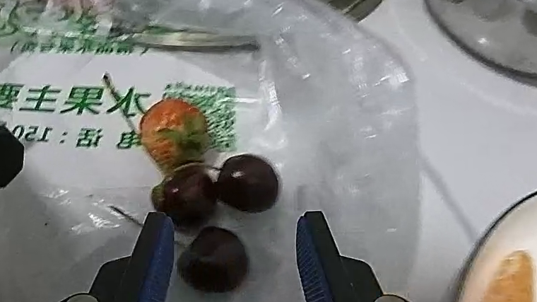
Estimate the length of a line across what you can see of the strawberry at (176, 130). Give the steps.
Physical size ~ 3.0 cm
Opposite edges: (141, 141), (206, 122)
Apparent size = sqrt((206 - 141)**2 + (141 - 122)**2) = 68 px
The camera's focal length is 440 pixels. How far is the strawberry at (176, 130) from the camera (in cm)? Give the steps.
Distance from the camera = focal length * physical size / apparent size = 440 * 3.0 / 68 = 19.4 cm
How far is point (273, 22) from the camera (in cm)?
19.8
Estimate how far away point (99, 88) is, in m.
0.242
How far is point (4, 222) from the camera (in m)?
0.177
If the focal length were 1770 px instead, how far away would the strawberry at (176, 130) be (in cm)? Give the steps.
Distance from the camera = focal length * physical size / apparent size = 1770 * 3.0 / 68 = 78.1 cm
